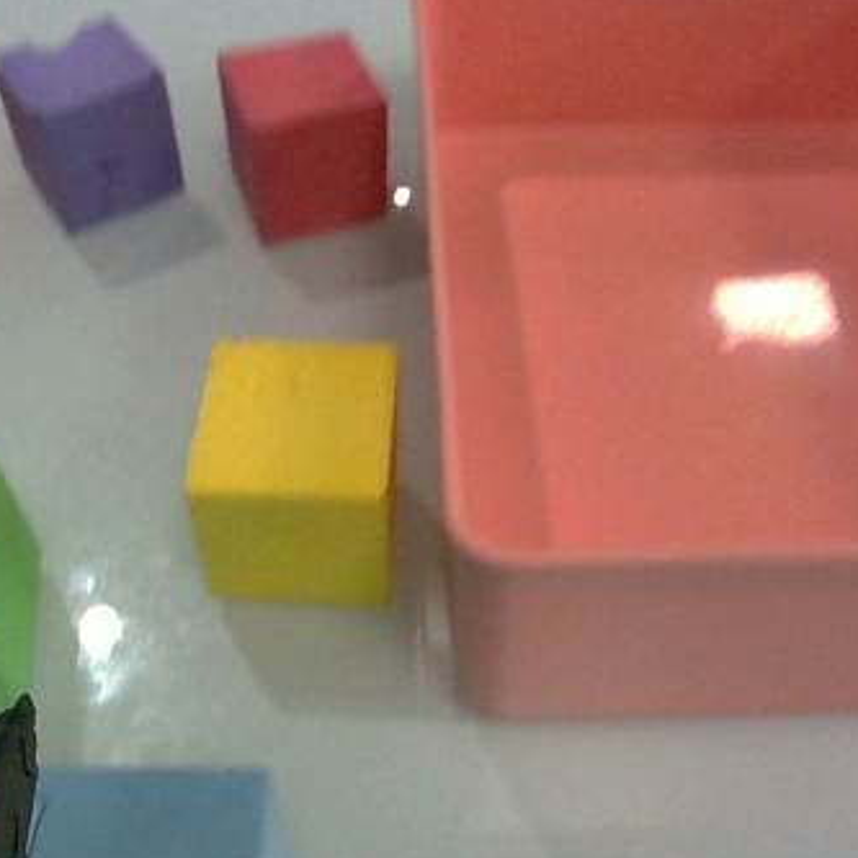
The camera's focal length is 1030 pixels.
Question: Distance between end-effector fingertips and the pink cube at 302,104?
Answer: around 36.4 cm

